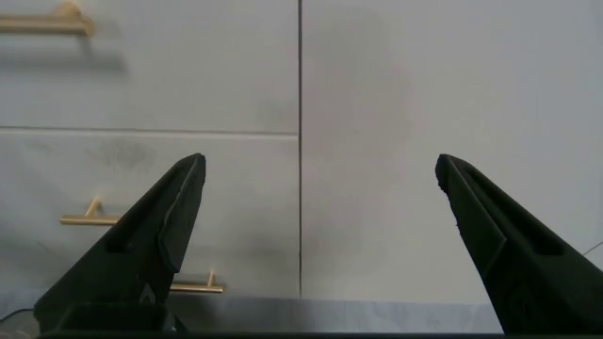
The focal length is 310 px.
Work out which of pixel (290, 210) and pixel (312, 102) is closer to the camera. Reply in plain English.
Going with pixel (312, 102).
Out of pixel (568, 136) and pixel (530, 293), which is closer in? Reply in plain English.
Pixel (530, 293) is closer to the camera.
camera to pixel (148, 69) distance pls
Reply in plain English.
Looks like 0.249 m.
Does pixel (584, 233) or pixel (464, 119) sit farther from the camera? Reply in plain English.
Pixel (584, 233) is further.
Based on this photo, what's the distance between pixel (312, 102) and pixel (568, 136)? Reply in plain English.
approx 0.257 m
